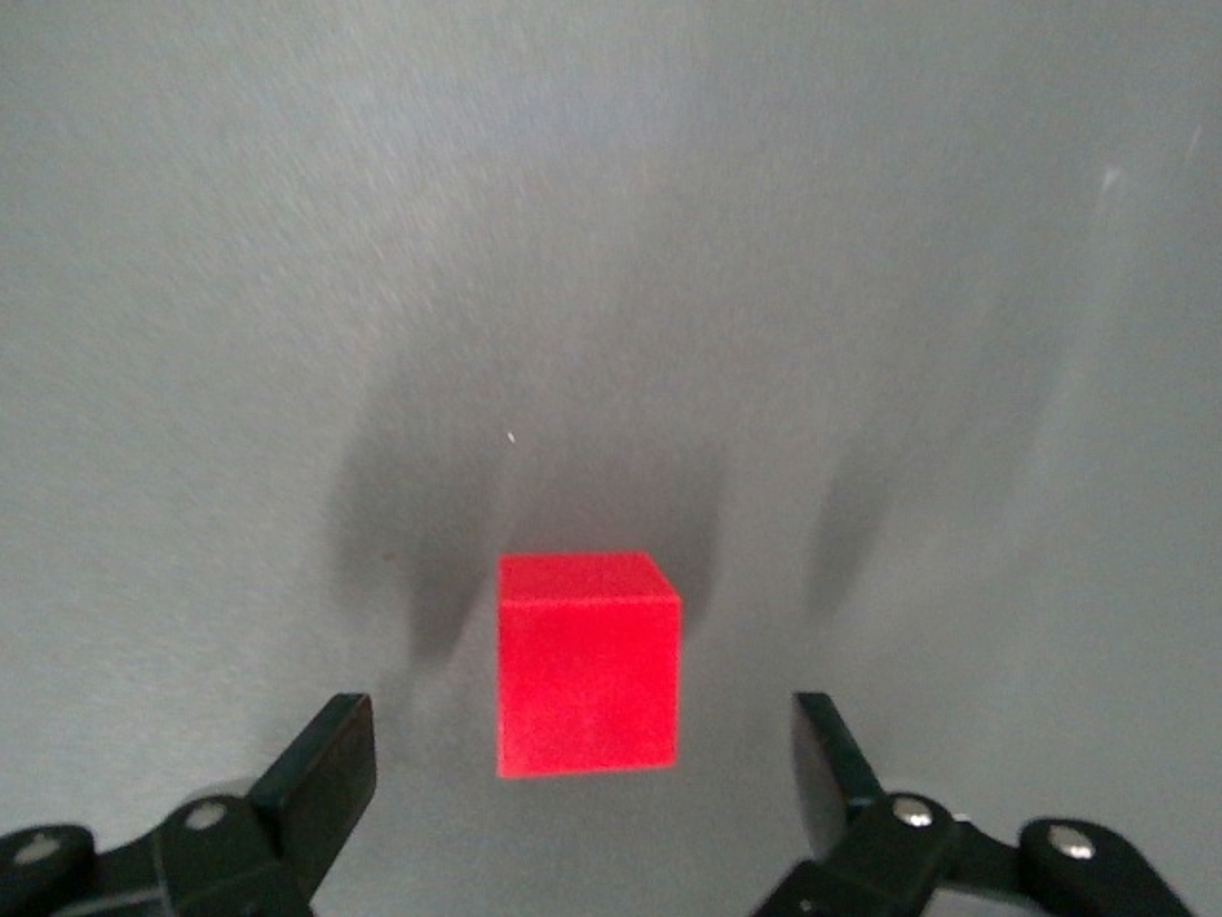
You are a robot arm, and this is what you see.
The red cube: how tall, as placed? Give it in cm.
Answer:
Its top is 4.3 cm up.
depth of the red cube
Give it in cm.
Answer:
About 13.3 cm from the camera.
